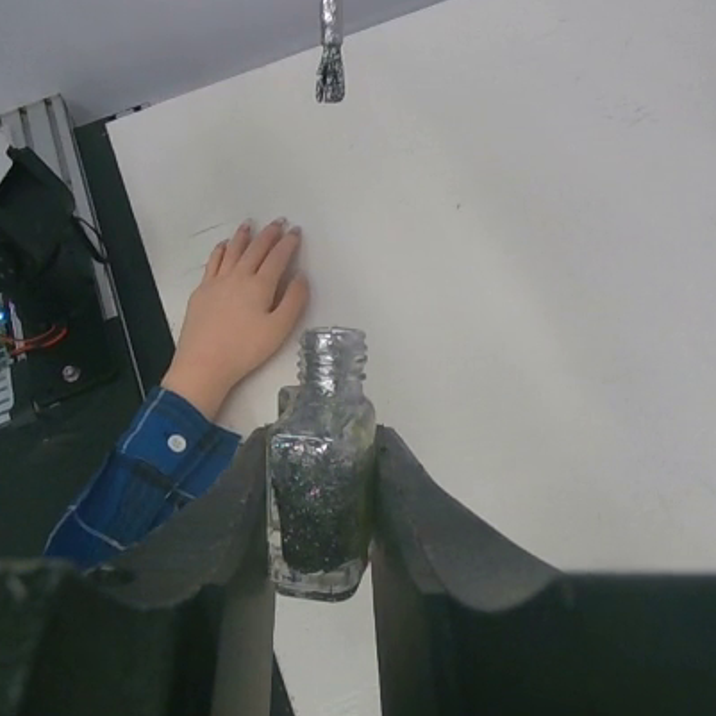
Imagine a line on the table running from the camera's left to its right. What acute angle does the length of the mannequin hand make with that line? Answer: 82°
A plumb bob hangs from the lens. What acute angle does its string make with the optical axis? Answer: 33°
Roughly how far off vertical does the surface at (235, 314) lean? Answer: 79°
